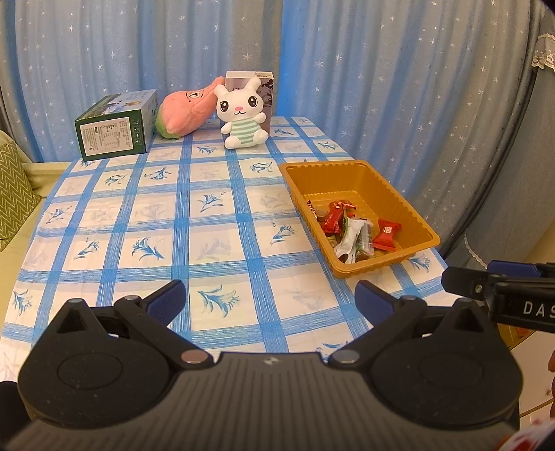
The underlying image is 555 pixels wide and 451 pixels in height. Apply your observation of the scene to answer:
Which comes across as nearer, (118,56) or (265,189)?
(265,189)

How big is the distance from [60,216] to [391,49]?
3.550 ft

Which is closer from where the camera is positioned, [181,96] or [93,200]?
[93,200]

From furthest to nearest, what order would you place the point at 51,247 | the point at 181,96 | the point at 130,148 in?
the point at 181,96 → the point at 130,148 → the point at 51,247

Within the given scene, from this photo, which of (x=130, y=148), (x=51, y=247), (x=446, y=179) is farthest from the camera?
(x=446, y=179)

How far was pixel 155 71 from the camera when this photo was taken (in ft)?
2.632

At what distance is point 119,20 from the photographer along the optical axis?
1.993ft

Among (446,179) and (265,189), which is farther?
(446,179)

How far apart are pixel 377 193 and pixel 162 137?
61.3cm

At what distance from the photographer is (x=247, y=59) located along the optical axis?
29.13 inches

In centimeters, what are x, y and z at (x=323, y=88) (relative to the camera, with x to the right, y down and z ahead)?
(19.2, -47.9, 85.4)

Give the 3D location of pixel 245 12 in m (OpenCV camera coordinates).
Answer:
(-0.082, -0.654, 0.625)

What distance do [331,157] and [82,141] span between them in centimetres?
68.6

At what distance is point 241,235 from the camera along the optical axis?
43.8cm

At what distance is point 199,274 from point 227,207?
159 millimetres

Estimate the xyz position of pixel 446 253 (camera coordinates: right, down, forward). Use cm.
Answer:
(108.0, 21.0, 132.4)

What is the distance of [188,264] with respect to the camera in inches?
14.99

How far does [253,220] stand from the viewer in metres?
0.470

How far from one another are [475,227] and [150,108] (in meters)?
1.492

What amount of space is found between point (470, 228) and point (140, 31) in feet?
5.734

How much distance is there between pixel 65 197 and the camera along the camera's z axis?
46.0 cm

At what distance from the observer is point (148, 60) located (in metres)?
0.774

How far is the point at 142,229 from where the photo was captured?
0.425 meters
